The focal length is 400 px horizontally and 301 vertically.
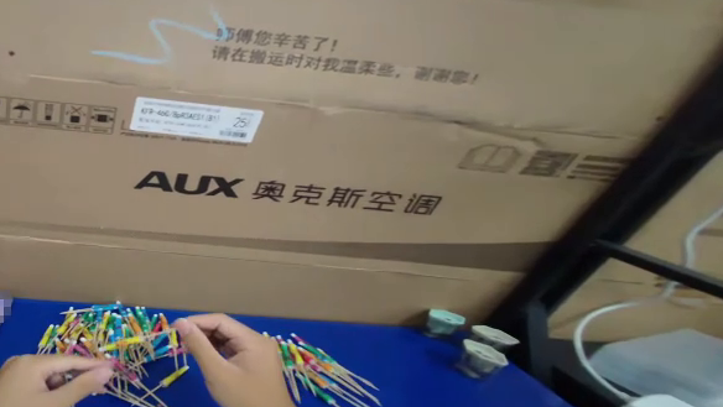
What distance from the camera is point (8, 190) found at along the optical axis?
0.365 meters

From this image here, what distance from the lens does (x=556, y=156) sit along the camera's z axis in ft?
2.374

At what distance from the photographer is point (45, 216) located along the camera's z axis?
404 millimetres

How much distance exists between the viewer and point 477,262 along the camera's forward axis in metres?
0.791

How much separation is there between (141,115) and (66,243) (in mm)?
243

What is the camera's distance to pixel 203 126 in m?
0.452

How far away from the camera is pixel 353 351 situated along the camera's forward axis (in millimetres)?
668

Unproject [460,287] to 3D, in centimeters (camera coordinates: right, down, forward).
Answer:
(12.5, 16.2, 79.1)

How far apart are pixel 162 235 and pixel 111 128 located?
0.206 metres

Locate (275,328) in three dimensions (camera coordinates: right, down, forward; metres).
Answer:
(-0.100, 0.244, 0.639)

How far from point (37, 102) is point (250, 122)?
9.60 inches

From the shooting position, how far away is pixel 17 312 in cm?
40.8

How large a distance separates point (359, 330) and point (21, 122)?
0.637 m

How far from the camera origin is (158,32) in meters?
0.384

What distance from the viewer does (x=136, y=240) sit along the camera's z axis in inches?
19.05

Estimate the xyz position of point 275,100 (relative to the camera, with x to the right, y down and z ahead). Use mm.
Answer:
(-77, -153, 485)
